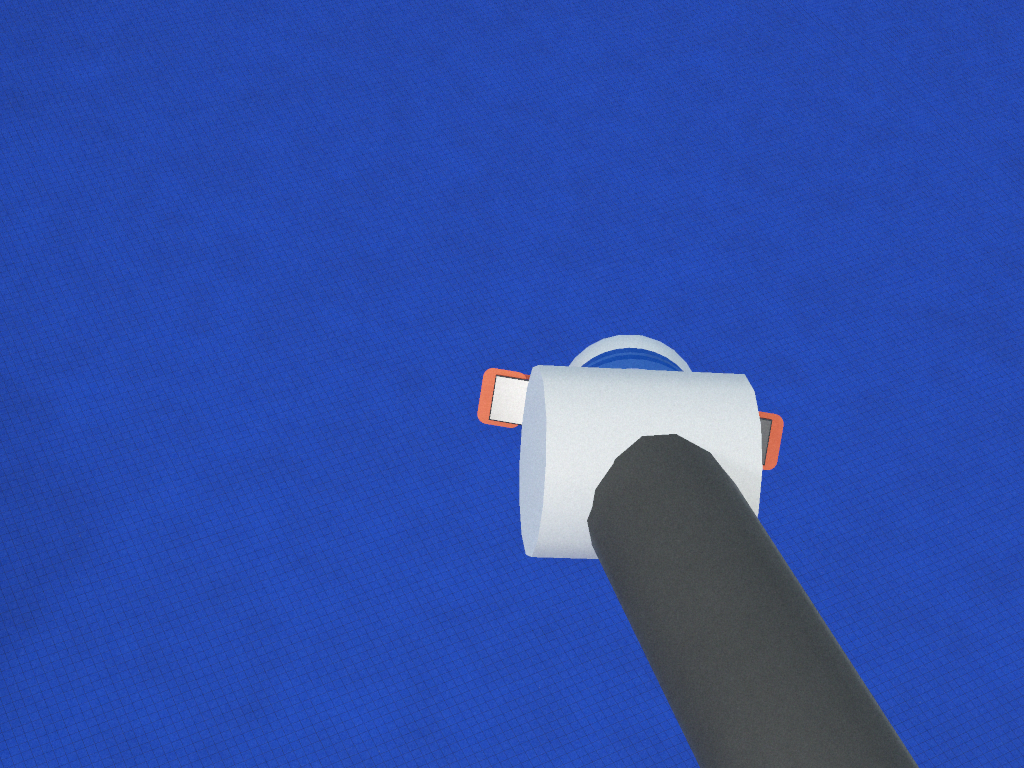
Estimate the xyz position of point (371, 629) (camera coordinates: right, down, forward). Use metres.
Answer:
(-0.158, 0.275, 1.865)

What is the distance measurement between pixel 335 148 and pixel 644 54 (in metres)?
0.555

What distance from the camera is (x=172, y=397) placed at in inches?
80.91

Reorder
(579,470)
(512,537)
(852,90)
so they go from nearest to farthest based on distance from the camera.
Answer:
(579,470), (512,537), (852,90)

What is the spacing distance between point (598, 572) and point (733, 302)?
1.684 feet

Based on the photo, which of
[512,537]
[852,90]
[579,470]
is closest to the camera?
[579,470]

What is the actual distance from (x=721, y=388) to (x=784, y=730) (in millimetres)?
135

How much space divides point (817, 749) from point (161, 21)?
93.06 inches

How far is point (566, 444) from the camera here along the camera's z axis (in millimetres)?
459

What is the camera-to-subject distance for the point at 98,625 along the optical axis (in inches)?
71.89

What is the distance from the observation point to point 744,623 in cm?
39.2

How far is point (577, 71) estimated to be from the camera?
2.593m

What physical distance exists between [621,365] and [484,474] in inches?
58.31

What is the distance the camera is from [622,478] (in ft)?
1.483

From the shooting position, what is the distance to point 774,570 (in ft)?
1.356

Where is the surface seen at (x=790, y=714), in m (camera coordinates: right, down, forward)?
(0.061, 0.073, 0.366)

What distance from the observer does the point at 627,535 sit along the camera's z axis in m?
0.438

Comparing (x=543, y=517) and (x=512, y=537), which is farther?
(x=512, y=537)

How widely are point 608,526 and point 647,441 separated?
28 millimetres

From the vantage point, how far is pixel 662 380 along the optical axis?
0.477m

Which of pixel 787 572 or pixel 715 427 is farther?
pixel 715 427

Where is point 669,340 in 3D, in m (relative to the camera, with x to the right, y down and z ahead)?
(0.211, -0.058, 2.224)
